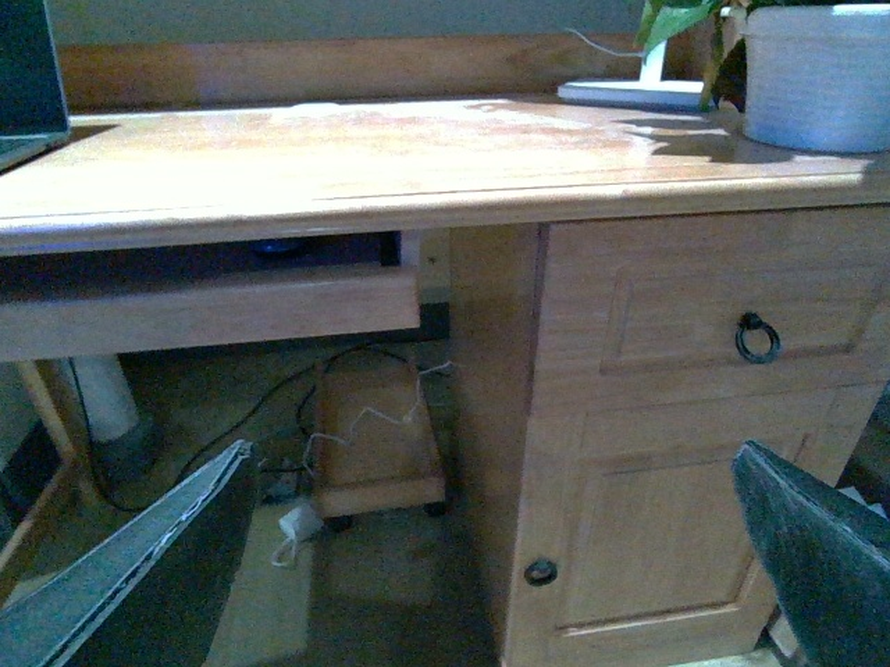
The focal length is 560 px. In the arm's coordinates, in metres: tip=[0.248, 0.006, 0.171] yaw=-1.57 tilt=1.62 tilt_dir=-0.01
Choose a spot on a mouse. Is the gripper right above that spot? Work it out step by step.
Mouse: at (280, 249)
Where the gripper would land: (487, 629)
Offset right in the picture ≈ -0.136 m
Offset up in the picture ≈ 0.329 m
Picture right, in the arm's axes = (cos(yaw), sin(yaw)) = (cos(-1.57), sin(-1.57)) = (0.001, -1.000)
Picture up, in the arm's axes = (-sin(yaw), cos(yaw)) = (1.000, 0.001)
Move = offset right × picture right + offset up × picture up = -0.136 × (0.001, -1.000) + 0.329 × (1.000, 0.001) = (0.329, 0.136) m
New position = tip + move = (0.248, 0.006) + (0.329, 0.136) = (0.577, 0.142) m
Length of the move = √(0.329² + 0.136²) = 0.356 m
Lined up (within 0.02 m)? 0.356 ≥ 0.02, so no
